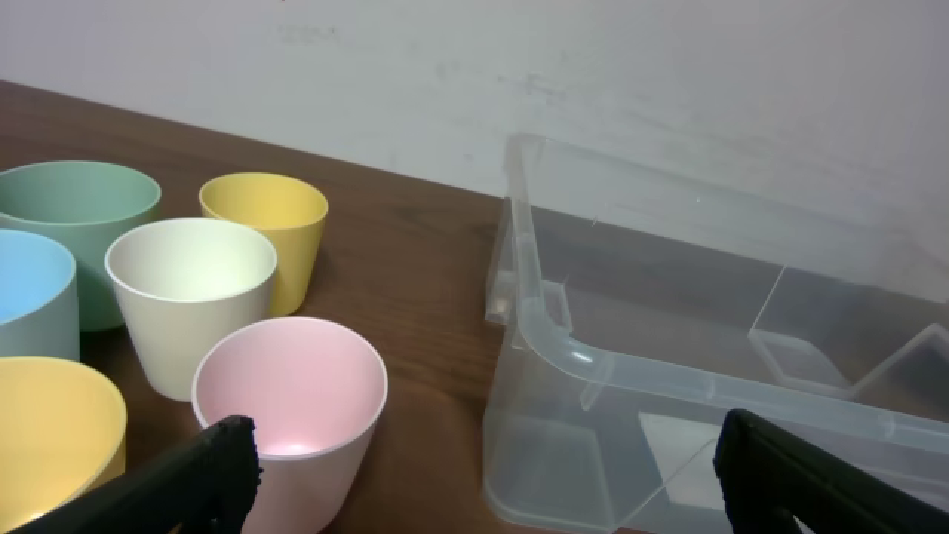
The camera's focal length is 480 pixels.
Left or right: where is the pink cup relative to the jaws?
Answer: left
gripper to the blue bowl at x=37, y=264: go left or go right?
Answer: left
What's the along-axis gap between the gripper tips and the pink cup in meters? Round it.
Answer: around 0.12 m
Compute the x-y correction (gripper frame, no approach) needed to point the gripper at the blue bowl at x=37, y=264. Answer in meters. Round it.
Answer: left by 0.21 m, then down by 0.03 m
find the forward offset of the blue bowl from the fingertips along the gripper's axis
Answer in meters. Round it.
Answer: around 0.14 m
